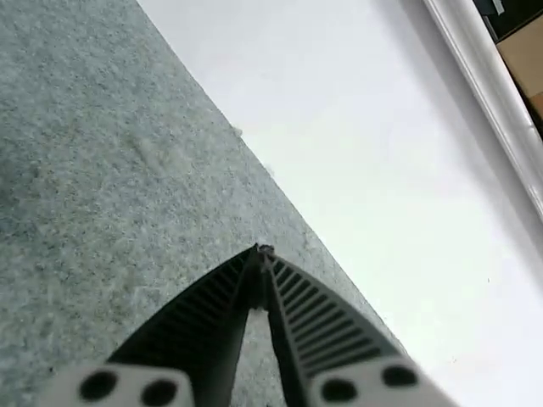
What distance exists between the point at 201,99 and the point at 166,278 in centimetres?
24.4

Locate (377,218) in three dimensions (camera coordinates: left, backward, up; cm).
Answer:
(-13.3, -48.6, -2.0)

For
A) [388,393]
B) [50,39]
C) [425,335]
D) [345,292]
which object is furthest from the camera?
[425,335]

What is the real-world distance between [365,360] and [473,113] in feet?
1.339

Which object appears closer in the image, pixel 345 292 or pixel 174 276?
pixel 174 276

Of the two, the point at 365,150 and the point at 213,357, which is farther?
the point at 365,150

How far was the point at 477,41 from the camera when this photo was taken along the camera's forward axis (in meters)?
0.359

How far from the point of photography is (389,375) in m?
0.074

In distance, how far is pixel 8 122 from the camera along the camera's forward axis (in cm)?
21.7

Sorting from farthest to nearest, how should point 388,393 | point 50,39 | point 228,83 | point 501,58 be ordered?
point 228,83 → point 501,58 → point 50,39 → point 388,393

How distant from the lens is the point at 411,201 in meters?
0.468

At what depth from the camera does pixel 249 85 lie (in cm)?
43.7

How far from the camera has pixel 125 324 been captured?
0.213m

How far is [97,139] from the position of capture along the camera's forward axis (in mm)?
270

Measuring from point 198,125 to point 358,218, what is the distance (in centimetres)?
23.1

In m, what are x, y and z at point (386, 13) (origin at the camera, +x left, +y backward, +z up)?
(-0.114, -0.385, 0.190)

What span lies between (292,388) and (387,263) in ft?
1.492

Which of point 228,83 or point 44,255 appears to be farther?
point 228,83

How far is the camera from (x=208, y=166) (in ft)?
1.227

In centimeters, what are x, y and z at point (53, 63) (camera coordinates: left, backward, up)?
(15.5, -27.1, 9.9)

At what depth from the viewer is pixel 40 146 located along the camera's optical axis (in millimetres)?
227

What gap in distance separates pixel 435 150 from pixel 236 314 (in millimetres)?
395

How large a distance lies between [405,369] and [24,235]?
191mm
